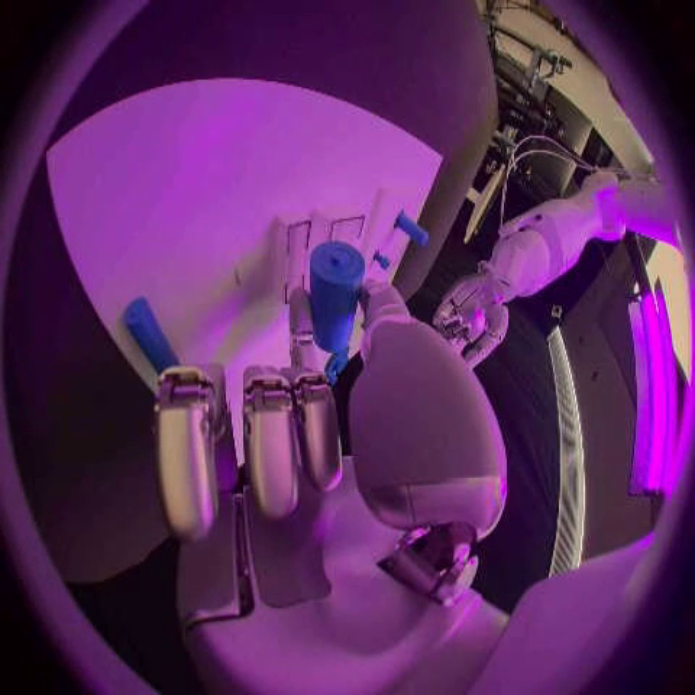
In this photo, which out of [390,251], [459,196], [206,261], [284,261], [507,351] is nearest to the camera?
[206,261]

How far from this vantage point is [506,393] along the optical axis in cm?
108.3

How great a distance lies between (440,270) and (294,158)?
62.47 inches

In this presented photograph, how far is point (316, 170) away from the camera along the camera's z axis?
11.2 cm

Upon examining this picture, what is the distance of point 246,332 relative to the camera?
150 mm

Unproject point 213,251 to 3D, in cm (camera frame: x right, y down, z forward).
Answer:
(-7.3, -4.3, 9.2)

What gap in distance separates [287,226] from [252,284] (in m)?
0.04

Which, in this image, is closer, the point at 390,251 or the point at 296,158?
the point at 296,158

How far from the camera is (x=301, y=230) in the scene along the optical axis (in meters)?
0.12

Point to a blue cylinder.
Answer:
(335,294)

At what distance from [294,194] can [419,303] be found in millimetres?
1190

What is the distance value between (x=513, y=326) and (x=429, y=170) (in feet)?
6.63

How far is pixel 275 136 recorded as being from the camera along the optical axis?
80 mm

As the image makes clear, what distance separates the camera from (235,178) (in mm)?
79

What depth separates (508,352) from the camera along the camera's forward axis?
1.29 metres

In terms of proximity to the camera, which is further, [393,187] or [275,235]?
[393,187]

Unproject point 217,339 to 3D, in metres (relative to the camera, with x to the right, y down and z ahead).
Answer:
(-0.092, -0.003, 0.128)

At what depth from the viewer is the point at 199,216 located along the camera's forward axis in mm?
75
